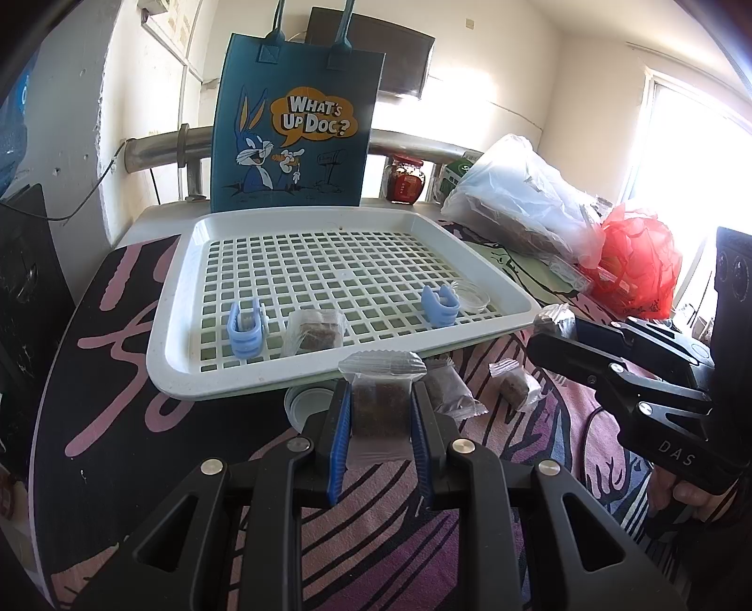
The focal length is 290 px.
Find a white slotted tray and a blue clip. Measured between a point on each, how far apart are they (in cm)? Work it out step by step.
White slotted tray: pixel (364, 262), depth ≈ 30.1 cm
Blue clip: pixel (442, 306), depth ≈ 22.2 cm
Difference across the image ≈ 8.1 cm
Depth difference = 30.1 − 22.2 = 7.9 cm
Total distance = √(difference across the image² + depth difference²) = √(8.1² + 7.9²) = 11.3 cm
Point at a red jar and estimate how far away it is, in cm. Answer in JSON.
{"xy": [405, 179], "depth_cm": 53.7}
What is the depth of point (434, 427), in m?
0.088
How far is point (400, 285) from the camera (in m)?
0.276
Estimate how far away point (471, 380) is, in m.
0.209
